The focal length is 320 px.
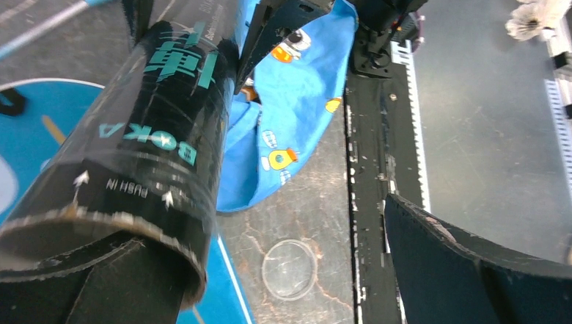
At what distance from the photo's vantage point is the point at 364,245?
0.404m

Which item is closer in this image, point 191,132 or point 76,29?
point 191,132

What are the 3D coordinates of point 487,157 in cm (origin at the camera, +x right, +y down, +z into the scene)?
(33.5, -0.7, 51.4)

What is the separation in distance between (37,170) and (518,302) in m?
0.357

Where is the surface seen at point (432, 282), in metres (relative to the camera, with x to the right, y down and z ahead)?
(0.045, 0.037, 0.095)

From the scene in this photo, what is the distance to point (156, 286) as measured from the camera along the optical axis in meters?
0.103

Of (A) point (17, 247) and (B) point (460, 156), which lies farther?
(B) point (460, 156)

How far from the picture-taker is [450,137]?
0.497 m

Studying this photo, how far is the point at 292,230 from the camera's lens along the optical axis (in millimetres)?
377

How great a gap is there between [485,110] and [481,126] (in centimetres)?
3.6

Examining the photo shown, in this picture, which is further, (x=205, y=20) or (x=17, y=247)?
(x=205, y=20)

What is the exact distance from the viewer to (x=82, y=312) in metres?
0.068

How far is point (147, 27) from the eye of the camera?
20.7 cm

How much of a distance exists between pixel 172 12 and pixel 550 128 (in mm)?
702

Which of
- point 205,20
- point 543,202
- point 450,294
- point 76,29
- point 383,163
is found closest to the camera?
point 450,294

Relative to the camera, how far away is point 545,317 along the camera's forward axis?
0.175 feet

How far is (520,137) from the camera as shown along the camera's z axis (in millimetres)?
556

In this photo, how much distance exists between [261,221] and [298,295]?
0.094 meters

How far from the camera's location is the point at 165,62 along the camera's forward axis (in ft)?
0.516

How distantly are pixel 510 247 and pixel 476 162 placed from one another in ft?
0.466

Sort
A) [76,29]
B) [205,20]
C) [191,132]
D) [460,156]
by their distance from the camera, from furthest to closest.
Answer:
[460,156] > [76,29] > [205,20] > [191,132]

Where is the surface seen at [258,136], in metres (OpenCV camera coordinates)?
(-0.030, -0.028, 0.349)

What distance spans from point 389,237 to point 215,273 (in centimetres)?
22.8
